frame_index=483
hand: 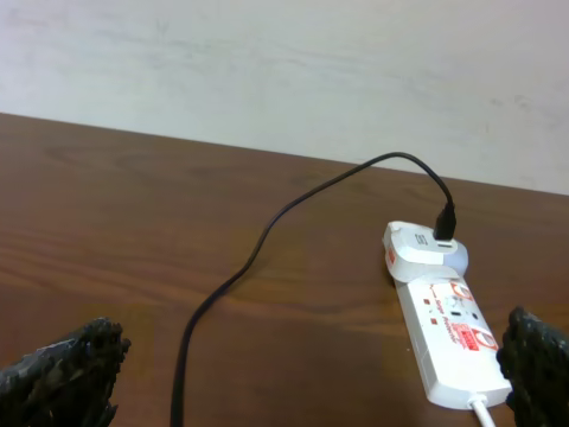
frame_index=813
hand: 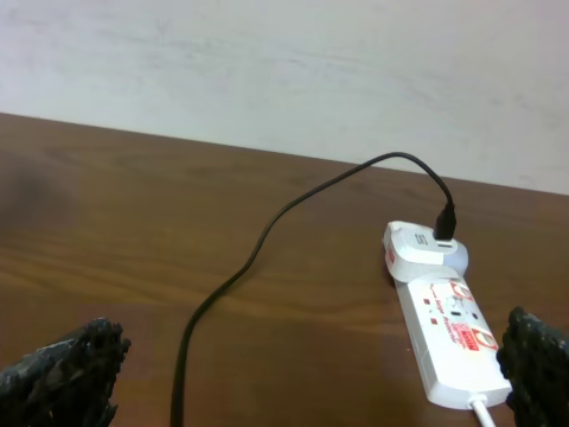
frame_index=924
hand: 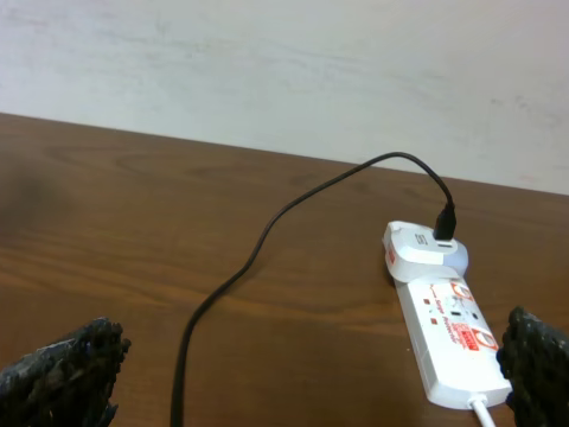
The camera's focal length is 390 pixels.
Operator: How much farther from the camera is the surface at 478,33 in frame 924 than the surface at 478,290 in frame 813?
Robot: 13.1 cm
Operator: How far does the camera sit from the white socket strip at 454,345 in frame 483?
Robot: 27.8 cm
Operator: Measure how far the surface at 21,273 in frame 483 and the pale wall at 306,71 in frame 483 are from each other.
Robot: 42.2 cm
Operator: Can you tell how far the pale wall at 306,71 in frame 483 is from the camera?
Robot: 55.4 cm
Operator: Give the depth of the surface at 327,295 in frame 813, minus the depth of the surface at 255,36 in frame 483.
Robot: -18.3 cm
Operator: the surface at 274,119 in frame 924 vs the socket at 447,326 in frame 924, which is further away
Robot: the surface at 274,119 in frame 924
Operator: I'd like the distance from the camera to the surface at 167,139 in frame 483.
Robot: 61.4 cm
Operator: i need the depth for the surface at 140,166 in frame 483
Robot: 52.6 cm
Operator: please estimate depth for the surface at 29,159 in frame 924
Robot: 51.1 cm
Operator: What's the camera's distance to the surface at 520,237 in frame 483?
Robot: 47.7 cm
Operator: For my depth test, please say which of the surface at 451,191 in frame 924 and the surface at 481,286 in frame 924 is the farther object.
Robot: the surface at 451,191 in frame 924
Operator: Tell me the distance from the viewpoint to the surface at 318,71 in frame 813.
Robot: 55.3 cm
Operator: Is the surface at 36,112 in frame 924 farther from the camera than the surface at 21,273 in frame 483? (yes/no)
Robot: yes
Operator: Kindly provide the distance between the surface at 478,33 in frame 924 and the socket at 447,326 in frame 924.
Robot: 42.3 cm
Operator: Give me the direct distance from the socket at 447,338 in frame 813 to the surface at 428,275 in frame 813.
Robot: 6.7 cm
